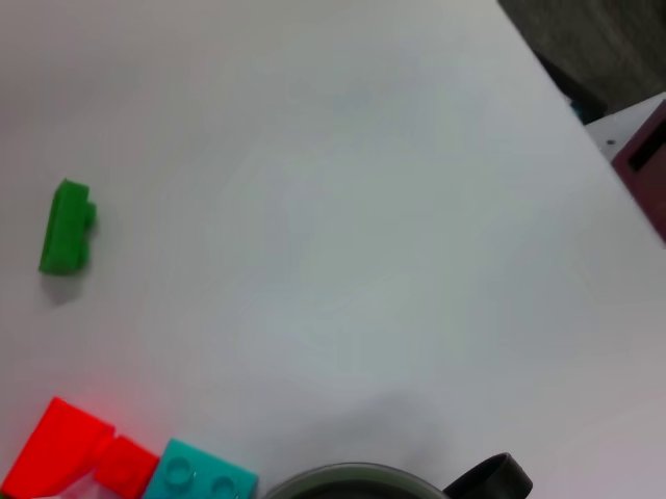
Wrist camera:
- When you look at this photo, can you tell me which of the two, the spot at 528,57 or the spot at 205,318, is positioned farther away from the camera that took it?
- The spot at 528,57
- What depth would a depth sensor at the camera report for the spot at 148,128?
- About 25.6 cm
- Looking at this photo, what's the depth of the spot at 578,98?
- About 107.2 cm
- Is the spot at 410,395 more distant from the camera than 12 cm?
- Yes
